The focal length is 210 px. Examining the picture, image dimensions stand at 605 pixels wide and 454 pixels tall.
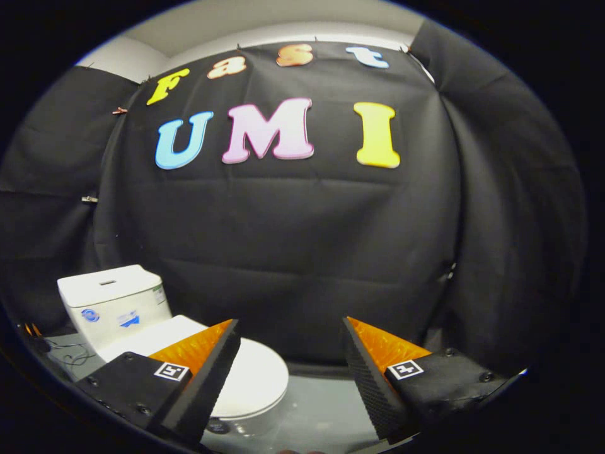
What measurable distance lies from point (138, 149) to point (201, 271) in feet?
2.837

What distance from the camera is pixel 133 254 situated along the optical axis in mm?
812

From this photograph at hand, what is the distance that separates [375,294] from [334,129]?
715mm

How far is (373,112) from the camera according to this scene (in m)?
0.669

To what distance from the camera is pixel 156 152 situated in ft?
2.565

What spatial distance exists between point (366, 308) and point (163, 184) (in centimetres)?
104.9

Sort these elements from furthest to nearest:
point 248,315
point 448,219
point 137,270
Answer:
point 248,315, point 448,219, point 137,270

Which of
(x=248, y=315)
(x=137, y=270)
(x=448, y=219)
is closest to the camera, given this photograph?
(x=137, y=270)

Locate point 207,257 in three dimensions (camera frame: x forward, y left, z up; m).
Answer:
(0.753, 0.379, -0.137)

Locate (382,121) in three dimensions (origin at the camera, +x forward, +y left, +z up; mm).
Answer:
(665, -317, 474)

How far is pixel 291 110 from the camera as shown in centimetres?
71.1

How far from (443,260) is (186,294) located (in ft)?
3.546

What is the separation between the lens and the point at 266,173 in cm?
72.2

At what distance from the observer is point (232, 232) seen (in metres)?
0.741

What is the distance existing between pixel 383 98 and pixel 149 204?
3.907 ft

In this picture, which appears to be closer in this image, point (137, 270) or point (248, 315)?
point (137, 270)

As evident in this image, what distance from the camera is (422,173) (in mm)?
652

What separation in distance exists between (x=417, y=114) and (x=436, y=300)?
0.877m

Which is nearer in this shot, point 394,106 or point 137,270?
point 137,270

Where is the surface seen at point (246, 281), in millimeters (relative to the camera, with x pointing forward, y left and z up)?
(737, 213, -236)

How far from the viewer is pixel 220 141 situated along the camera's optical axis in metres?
0.746

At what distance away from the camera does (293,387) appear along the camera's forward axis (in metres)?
0.563
